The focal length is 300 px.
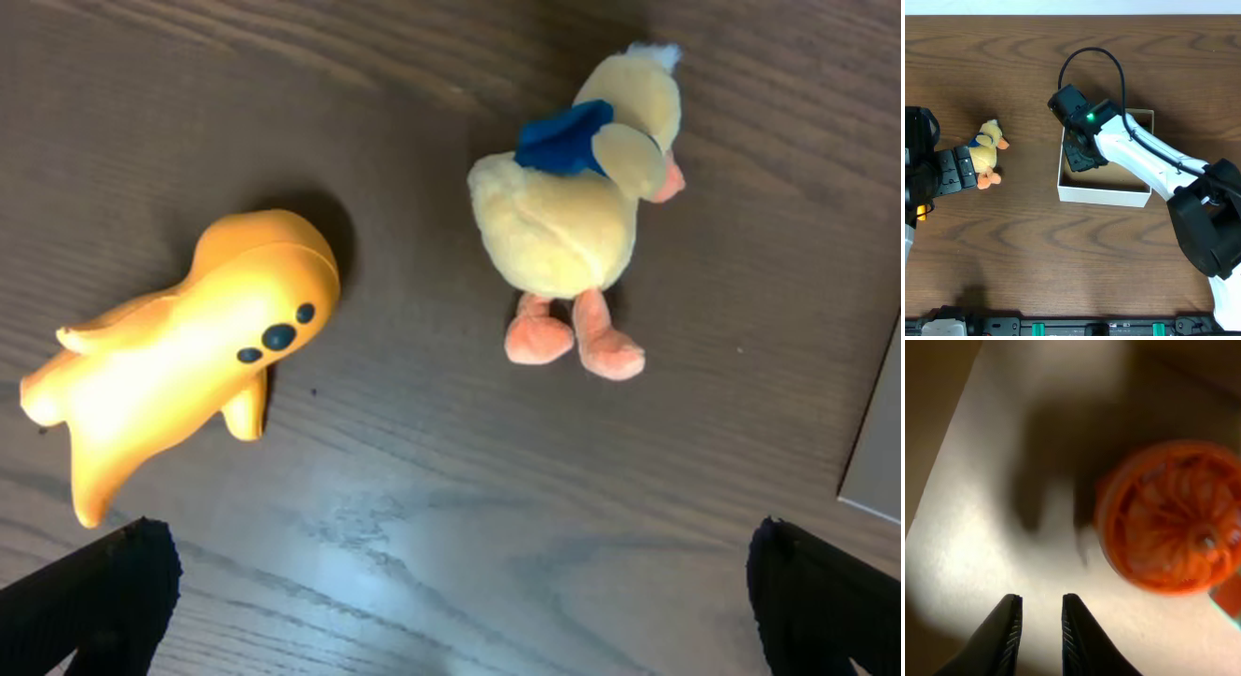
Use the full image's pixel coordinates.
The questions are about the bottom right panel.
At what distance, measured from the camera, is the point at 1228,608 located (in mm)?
123

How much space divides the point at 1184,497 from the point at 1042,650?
0.299 feet

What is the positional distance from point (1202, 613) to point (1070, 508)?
7.6 cm

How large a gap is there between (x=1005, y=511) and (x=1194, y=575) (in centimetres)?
7.0

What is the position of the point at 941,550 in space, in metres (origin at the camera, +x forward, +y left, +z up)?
(0.118, 0.053, -0.017)

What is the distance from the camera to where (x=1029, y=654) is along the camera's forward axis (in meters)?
0.14

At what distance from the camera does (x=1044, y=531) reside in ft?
0.40

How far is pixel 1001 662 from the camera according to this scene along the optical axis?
2.59 inches

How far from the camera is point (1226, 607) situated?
0.12 meters

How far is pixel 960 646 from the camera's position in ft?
0.43

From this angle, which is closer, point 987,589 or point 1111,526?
point 1111,526

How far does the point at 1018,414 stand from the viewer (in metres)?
0.11

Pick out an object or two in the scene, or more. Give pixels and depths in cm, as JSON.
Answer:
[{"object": "ribbed ball", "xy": [1178, 517], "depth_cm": 9.9}]

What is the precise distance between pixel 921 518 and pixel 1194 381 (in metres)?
0.11

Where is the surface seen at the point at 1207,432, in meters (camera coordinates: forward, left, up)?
(0.118, -0.050, 0.028)

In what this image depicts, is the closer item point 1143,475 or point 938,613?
point 1143,475

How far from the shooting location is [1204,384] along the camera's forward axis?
0.11 metres
